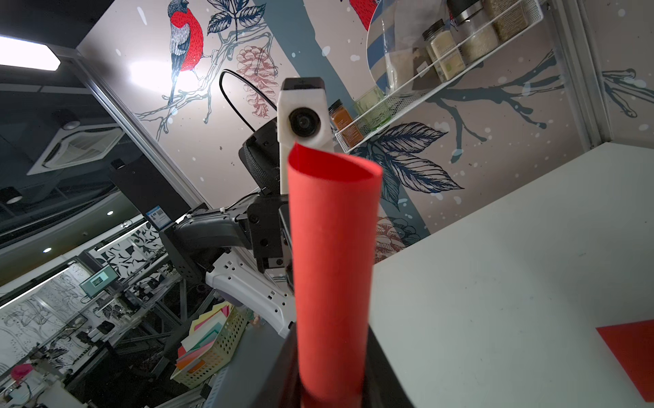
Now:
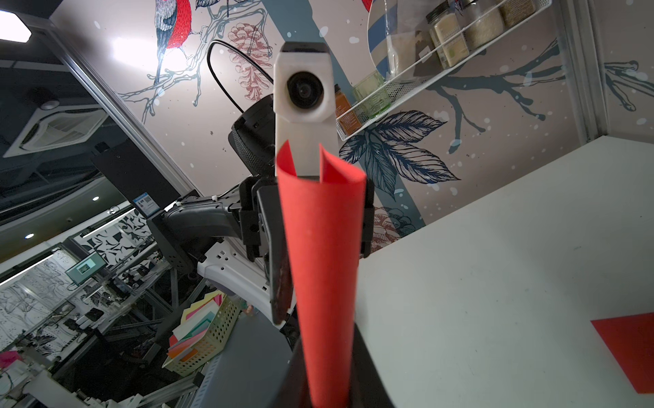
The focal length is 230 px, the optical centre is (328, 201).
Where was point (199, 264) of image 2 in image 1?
[208, 274]
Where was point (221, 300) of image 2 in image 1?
[229, 311]
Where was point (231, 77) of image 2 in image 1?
[240, 96]
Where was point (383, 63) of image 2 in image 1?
[382, 79]
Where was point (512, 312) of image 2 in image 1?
[518, 320]
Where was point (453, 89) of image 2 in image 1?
[453, 101]
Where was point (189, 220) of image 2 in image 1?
[199, 231]
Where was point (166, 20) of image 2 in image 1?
[180, 46]
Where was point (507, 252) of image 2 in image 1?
[512, 260]
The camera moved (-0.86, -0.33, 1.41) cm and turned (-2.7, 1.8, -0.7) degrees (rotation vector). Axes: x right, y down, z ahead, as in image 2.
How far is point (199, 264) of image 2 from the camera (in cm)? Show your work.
In image 1: (208, 274)
Lens distortion: small
Corrected for the turn = (208, 274) rotated by (2.7, -1.8, 0.7) degrees = (200, 262)
Disparity in y = 262 - 264 = -2 px, too small to triangulate
Estimated depth ~ 42.0 cm
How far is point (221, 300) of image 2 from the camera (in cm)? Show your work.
In image 1: (229, 311)
Lens distortion: small, but non-square pixels can throw off triangulation
Estimated depth ~ 82.8 cm
